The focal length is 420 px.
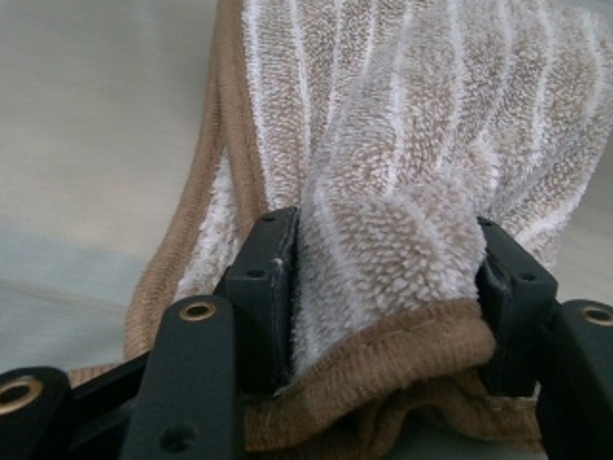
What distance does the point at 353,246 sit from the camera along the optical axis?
81mm

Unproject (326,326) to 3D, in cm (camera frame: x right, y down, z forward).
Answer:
(0.4, 1.8, 7.6)

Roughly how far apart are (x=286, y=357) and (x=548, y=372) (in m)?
0.046

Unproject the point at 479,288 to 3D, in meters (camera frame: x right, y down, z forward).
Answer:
(0.033, 0.011, 0.077)

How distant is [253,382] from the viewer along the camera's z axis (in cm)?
7.8

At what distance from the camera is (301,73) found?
4.86 inches

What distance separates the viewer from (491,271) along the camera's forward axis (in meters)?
0.077

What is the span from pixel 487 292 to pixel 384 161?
0.036 metres

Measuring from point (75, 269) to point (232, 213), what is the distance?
0.162ft

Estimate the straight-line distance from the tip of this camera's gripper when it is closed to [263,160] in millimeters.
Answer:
41

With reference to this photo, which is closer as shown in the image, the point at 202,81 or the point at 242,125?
the point at 242,125

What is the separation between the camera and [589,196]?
0.147m

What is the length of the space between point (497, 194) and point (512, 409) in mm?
50

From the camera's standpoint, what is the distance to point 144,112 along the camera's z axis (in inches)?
6.26

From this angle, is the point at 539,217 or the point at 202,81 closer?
the point at 539,217

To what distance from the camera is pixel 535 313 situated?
0.231 ft

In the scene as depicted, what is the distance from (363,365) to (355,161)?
4.5 centimetres

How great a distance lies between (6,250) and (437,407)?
12.8 centimetres

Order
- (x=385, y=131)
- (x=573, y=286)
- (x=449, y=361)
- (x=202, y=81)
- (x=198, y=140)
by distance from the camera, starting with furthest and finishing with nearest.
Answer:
1. (x=202, y=81)
2. (x=198, y=140)
3. (x=573, y=286)
4. (x=385, y=131)
5. (x=449, y=361)

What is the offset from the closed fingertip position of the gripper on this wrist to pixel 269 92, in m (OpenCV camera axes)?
(-0.028, -0.049, 0.011)

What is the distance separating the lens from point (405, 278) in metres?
0.073

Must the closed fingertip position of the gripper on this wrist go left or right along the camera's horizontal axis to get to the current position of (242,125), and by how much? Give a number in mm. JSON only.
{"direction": "left", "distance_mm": 36}

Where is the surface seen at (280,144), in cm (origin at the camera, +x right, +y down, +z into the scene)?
(-0.7, -2.4, 11.7)

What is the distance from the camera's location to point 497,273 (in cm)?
7.5

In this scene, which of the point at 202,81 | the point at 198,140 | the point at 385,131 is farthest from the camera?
the point at 202,81

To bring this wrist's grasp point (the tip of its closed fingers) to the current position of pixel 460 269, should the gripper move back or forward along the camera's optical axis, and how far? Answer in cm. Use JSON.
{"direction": "back", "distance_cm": 3.6}

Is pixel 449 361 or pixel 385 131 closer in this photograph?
pixel 449 361
